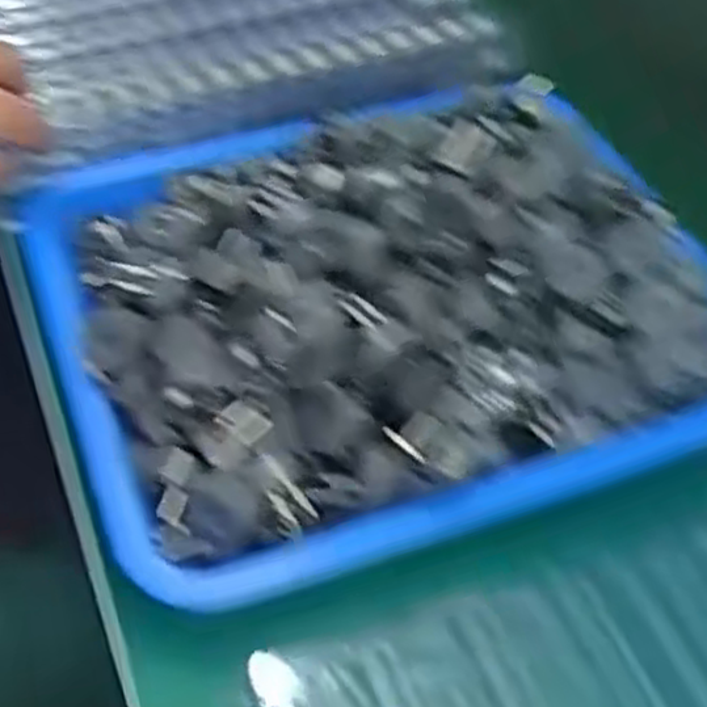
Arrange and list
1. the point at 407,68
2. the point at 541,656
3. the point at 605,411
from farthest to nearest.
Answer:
the point at 407,68, the point at 605,411, the point at 541,656

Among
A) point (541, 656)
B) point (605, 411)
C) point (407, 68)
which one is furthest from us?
point (407, 68)

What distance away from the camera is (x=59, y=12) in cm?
60.6

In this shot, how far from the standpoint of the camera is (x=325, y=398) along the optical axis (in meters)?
0.40

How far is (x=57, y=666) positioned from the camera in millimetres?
981

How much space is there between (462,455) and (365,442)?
4.1 centimetres

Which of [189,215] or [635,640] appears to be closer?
[635,640]

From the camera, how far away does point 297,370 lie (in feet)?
1.31

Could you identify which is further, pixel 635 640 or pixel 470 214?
pixel 470 214

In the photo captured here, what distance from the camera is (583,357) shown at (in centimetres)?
44.8

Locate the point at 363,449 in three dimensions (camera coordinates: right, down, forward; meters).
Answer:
(0.004, 0.039, 0.404)

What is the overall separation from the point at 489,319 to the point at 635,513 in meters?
0.10

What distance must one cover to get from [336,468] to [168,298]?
115 millimetres

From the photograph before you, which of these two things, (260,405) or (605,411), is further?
(605,411)

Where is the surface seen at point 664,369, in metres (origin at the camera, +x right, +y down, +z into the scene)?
(0.142, 0.007, 0.451)

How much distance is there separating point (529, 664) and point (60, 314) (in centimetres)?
30.6

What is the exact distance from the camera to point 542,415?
1.452 ft

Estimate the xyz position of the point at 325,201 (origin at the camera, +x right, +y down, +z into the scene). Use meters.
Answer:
(-0.013, -0.073, 0.457)

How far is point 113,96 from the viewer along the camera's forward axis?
1.824 ft

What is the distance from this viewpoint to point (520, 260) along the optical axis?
0.45 meters

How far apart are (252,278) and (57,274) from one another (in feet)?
0.50

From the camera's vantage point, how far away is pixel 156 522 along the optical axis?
39.2 centimetres

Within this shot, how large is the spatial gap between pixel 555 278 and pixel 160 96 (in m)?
0.26
